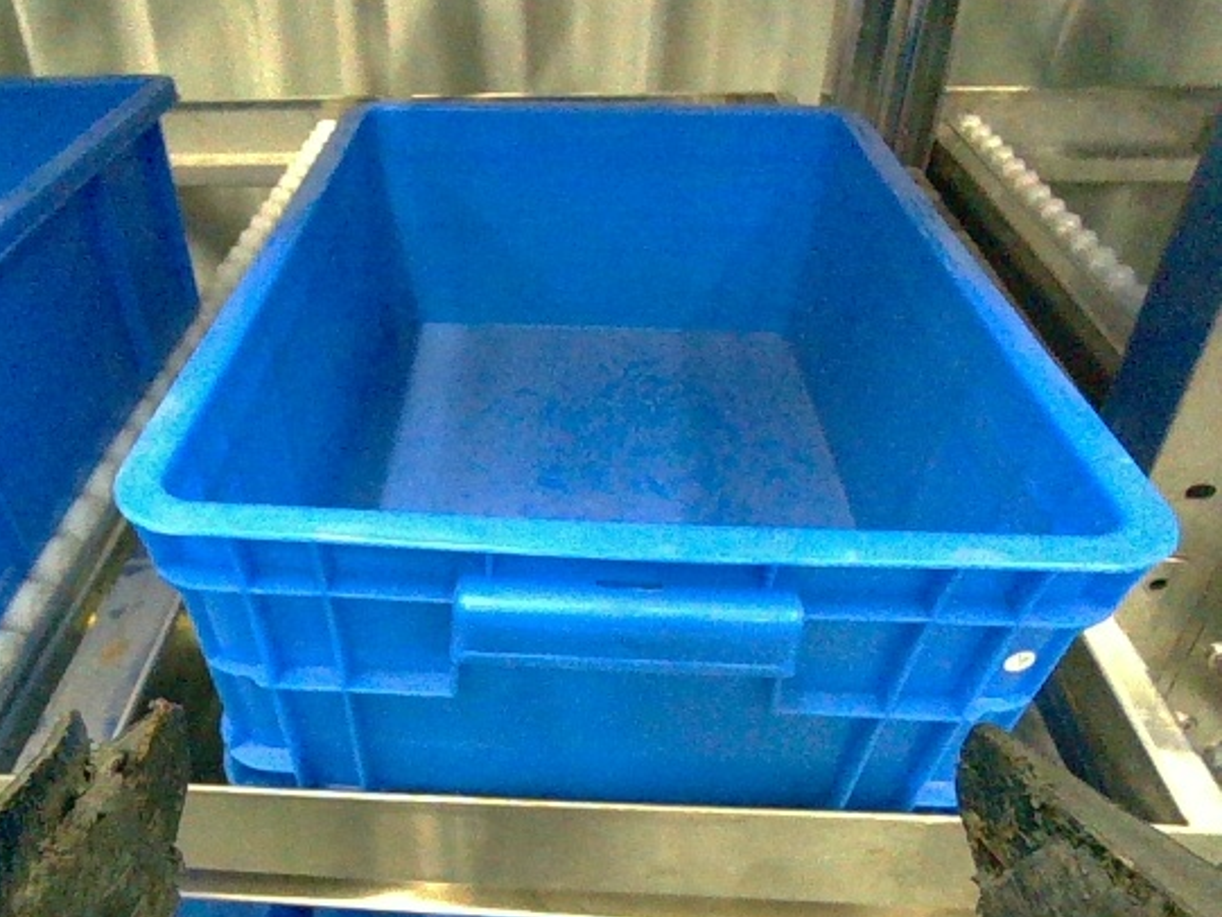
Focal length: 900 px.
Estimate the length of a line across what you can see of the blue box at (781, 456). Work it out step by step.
Physical span: about 32.4 cm
Endpoints: (142, 438), (1133, 467)
Apparent span = sqrt((1133 - 142)^2 + (467 - 438)^2) = 991 px
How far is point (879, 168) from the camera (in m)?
0.51
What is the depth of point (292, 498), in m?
0.42
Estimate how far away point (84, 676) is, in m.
0.43
